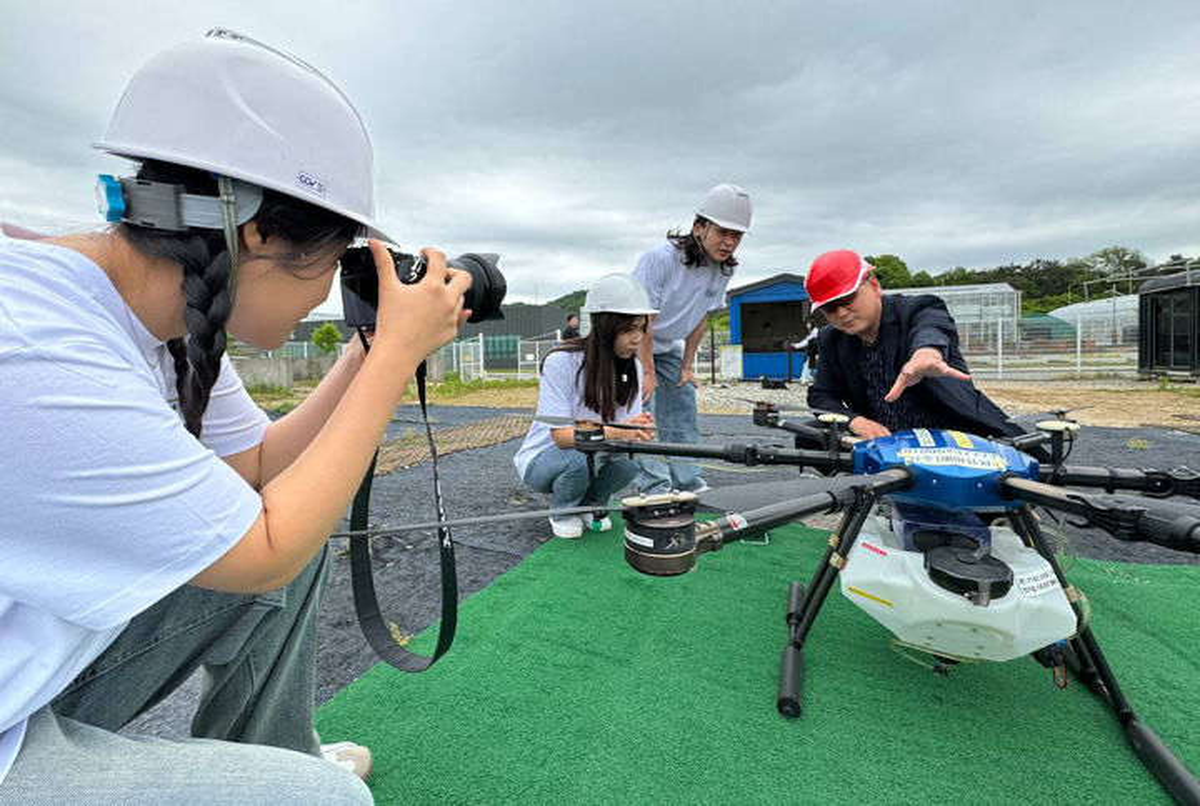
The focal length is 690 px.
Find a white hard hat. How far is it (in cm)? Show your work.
Pixel: (249, 122)
Endpoints: (129, 85), (372, 165)
Span in pixels = √((372 - 129)² + (165 - 85)²) = 256 px
True span ≈ 25.8 cm
Depth = focal length · true span / span in pixels = 690 · 25.8 / 256 = 69.5 cm
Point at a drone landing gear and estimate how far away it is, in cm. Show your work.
Pixel: (814, 603)
Endpoints: (779, 711), (859, 492)
Span in pixels = √((859 - 779)² + (711 - 492)²) = 233 px
True span ≈ 42.8 cm
Depth = focal length · true span / span in pixels = 690 · 42.8 / 233 = 126.7 cm
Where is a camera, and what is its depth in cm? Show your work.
Pixel: (414, 273)
Endpoints: (342, 283), (505, 283)
Span in pixels = 505 - 342 = 163 px
True span ≈ 20.8 cm
Depth = focal length · true span / span in pixels = 690 · 20.8 / 163 = 88.0 cm
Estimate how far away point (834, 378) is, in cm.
176.0
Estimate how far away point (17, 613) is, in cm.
59.5
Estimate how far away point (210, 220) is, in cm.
68.0
